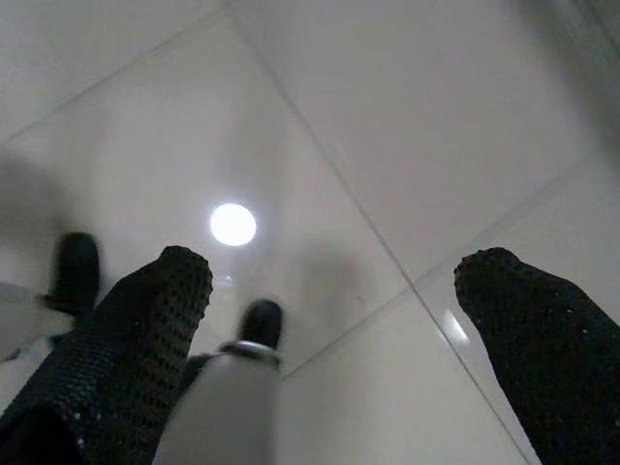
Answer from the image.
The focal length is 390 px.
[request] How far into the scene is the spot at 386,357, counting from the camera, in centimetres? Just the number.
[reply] 60.8
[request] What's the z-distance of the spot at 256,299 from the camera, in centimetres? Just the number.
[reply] 59.9
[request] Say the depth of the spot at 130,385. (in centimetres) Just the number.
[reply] 6.1
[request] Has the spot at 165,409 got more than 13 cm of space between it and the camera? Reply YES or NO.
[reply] NO
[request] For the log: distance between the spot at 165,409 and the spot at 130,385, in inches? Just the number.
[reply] 0.7
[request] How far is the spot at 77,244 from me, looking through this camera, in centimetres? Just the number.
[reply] 54.1
